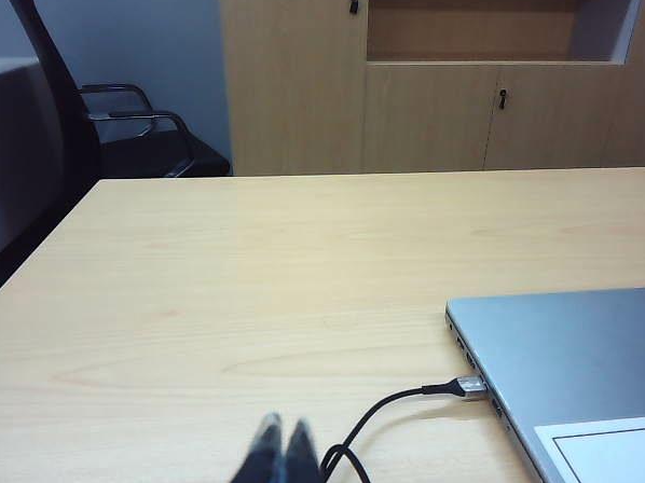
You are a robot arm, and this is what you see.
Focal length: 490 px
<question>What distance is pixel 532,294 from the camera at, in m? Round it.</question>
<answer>0.39 m.</answer>
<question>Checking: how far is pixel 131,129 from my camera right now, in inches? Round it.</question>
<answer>89 in.</answer>
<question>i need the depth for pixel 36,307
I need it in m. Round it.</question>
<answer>0.42 m.</answer>
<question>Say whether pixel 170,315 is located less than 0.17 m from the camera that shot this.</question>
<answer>Nope.</answer>
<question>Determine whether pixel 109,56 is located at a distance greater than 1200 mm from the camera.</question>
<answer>Yep.</answer>
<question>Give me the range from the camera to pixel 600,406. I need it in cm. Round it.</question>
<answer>28 cm.</answer>
